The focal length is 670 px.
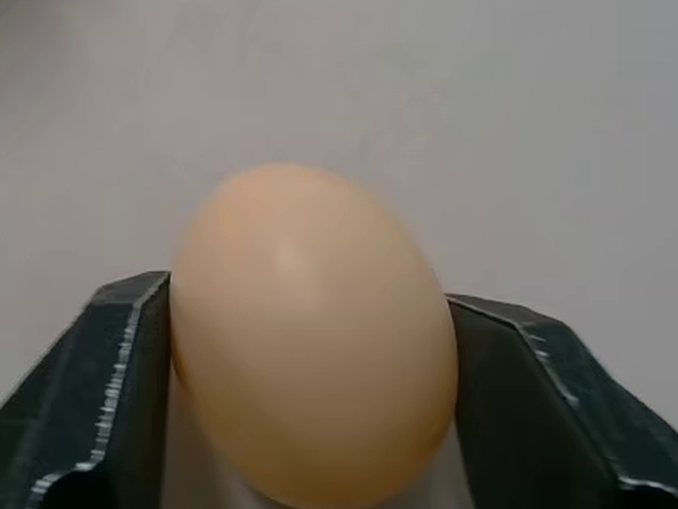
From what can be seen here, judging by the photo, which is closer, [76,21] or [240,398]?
[240,398]

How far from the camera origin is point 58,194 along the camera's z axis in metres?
0.111

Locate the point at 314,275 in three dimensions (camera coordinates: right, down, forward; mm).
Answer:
(-3, 3, 82)

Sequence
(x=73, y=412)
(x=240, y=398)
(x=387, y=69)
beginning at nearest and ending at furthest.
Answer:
(x=73, y=412)
(x=240, y=398)
(x=387, y=69)

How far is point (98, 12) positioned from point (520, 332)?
0.343 feet

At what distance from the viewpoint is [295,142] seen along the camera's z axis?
0.430ft

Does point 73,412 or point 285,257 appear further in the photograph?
point 285,257

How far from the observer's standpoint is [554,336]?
0.257ft

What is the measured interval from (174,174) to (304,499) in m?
0.064

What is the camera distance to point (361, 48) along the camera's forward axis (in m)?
0.147

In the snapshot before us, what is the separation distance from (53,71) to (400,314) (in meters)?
0.084

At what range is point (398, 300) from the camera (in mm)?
84

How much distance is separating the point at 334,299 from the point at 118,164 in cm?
5.7

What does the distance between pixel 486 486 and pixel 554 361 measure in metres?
0.020

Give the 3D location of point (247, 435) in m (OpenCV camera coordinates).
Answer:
(-0.011, 0.022, 0.081)

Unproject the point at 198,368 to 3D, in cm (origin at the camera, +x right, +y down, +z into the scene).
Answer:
(-1.8, 1.5, 8.4)

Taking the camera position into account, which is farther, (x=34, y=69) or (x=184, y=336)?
(x=34, y=69)

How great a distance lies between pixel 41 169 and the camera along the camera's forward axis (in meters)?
0.112

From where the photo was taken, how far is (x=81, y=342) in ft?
0.225

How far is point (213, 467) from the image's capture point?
0.096m

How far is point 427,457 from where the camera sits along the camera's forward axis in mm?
87

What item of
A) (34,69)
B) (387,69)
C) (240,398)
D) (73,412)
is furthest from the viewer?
(387,69)
